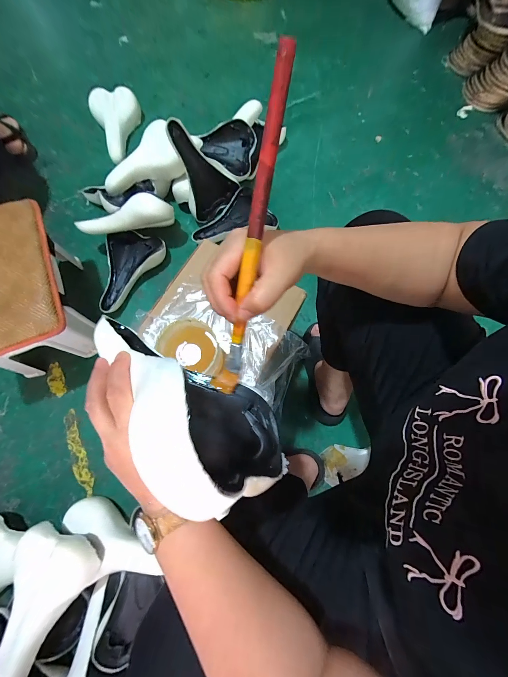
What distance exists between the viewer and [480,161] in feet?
3.256

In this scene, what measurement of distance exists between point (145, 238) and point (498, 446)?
871mm

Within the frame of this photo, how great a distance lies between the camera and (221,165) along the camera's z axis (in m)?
0.786

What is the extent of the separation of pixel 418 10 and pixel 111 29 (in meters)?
1.308

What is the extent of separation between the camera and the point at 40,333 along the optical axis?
516 mm

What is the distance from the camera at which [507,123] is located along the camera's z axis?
1.003 metres

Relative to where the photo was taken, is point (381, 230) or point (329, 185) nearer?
point (381, 230)

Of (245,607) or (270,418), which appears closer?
(245,607)

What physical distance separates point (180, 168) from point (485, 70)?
1.276 m

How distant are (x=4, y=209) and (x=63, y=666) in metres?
0.910

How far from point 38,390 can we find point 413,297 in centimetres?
86.3

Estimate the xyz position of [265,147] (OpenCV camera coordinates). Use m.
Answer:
(0.008, -0.135, 0.191)

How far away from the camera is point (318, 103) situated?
107.5cm

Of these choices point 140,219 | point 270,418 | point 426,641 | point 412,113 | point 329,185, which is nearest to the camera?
point 426,641

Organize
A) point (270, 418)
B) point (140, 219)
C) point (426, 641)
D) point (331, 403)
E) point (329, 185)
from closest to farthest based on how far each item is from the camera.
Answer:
point (426, 641)
point (270, 418)
point (331, 403)
point (140, 219)
point (329, 185)

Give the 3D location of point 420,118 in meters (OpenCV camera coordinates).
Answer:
(0.664, -0.876, 1.075)

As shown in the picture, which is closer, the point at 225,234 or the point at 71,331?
the point at 71,331

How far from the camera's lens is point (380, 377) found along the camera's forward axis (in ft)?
1.322

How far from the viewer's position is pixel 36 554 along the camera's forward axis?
49.5cm

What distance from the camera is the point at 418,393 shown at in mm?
379

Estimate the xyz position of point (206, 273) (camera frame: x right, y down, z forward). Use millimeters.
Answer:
(-43, -60, 248)

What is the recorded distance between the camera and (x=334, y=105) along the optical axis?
3.550 feet

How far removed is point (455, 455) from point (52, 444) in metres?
0.814
